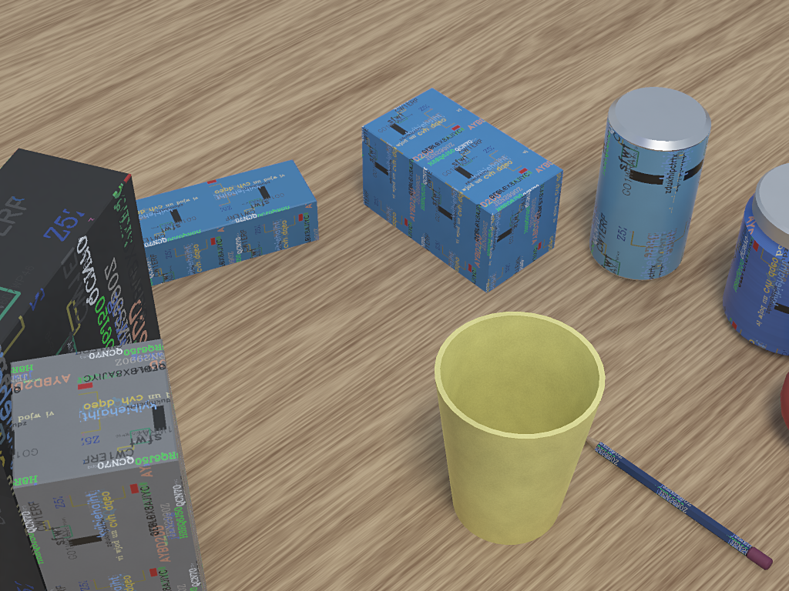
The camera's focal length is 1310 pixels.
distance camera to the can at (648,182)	33.1in.
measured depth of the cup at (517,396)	29.9in.
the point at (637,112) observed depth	33.1in.
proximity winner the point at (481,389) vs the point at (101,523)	The point at (101,523).
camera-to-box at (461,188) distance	34.0in.
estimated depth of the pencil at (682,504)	30.0in.
